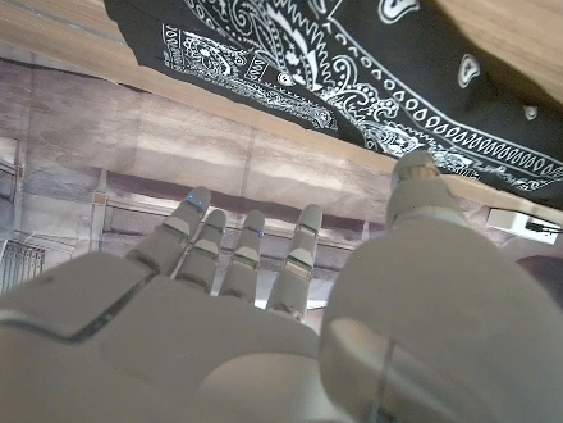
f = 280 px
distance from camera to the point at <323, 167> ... 69 cm.
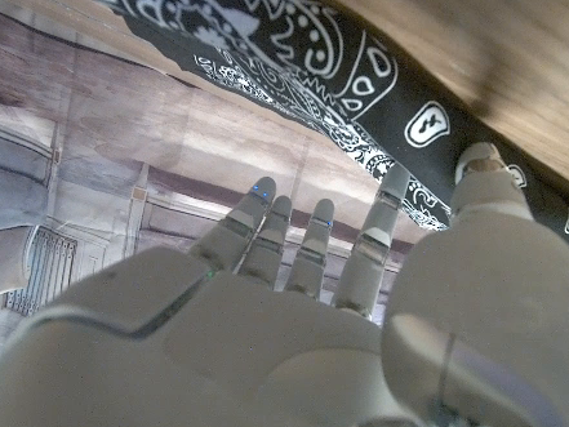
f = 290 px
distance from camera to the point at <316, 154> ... 62 cm.
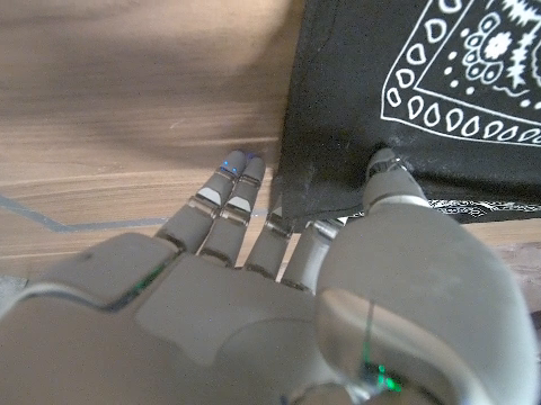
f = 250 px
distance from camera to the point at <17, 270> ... 39 cm.
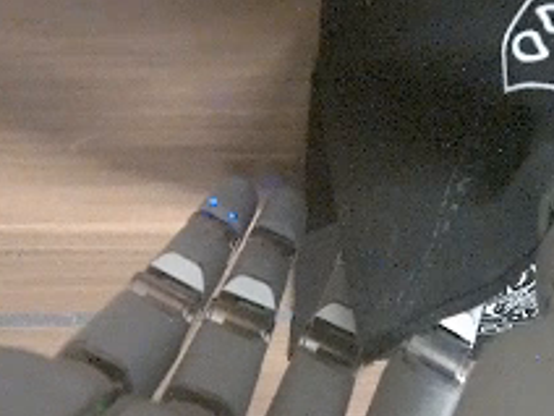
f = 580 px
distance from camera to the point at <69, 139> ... 18 cm.
